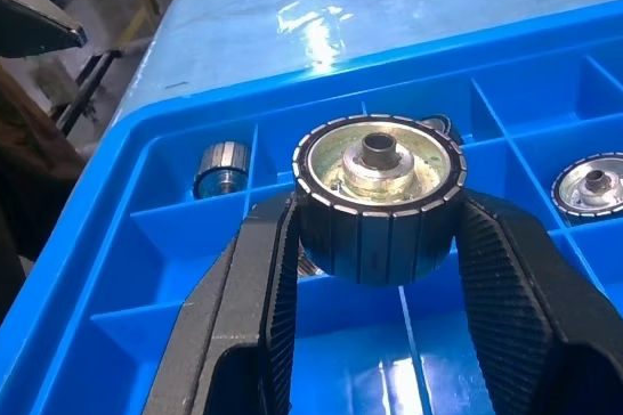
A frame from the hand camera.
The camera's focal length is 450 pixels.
Exceeds 2 cm in width: the metal roller at pixel 380,178?
(A) No (B) Yes
(B)
Where along the depth axis is the metal roller at pixel 380,178, counting from the camera?
(A) 33.4 cm (B) 17.3 cm (C) 9.0 cm
(C)
